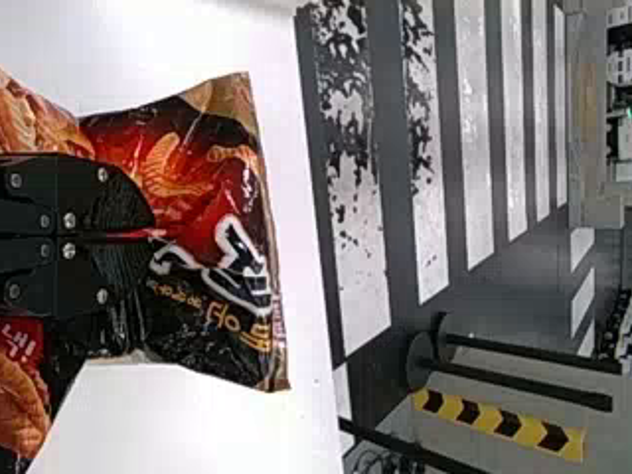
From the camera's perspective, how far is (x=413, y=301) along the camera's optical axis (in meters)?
2.41

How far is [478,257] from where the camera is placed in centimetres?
316.9

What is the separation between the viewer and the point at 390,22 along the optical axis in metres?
2.12

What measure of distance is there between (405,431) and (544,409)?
69.5 cm

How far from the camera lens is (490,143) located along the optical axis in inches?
130.46

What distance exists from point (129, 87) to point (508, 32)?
3960 millimetres

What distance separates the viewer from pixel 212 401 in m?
0.42

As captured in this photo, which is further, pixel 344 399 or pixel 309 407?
pixel 344 399

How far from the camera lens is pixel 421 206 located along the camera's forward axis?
2.44 m

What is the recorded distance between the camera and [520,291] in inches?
158.99

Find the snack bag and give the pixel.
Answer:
(204, 178)

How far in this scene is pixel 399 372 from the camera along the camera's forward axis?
2311 millimetres

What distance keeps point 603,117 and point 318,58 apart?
6432 mm

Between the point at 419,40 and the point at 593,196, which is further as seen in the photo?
the point at 593,196

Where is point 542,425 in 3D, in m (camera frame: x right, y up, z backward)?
(1.040, -0.874, -2.039)

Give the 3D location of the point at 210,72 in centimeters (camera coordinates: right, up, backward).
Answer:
(-10.3, 16.1, -40.9)

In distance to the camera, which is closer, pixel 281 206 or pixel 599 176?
pixel 281 206

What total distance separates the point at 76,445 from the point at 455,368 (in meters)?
2.18
